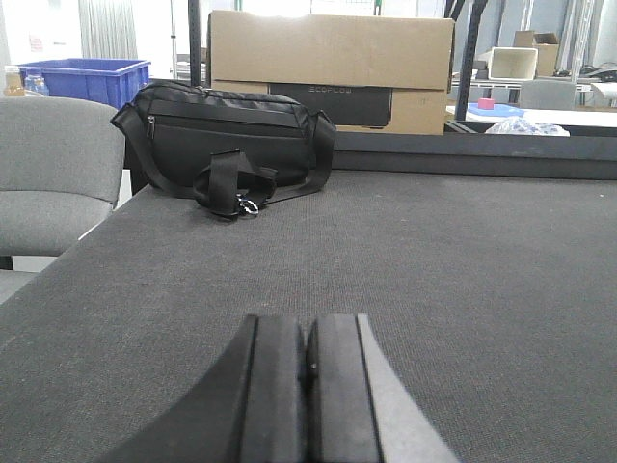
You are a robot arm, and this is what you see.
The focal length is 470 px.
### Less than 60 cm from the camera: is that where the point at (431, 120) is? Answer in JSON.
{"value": false}

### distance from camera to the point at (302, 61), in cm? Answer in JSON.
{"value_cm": 88.7}

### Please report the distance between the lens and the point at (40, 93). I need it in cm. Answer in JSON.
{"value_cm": 130.6}

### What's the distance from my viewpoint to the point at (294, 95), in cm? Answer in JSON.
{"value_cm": 90.3}

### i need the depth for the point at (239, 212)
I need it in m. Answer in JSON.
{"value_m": 0.660}

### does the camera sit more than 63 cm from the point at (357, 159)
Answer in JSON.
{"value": true}

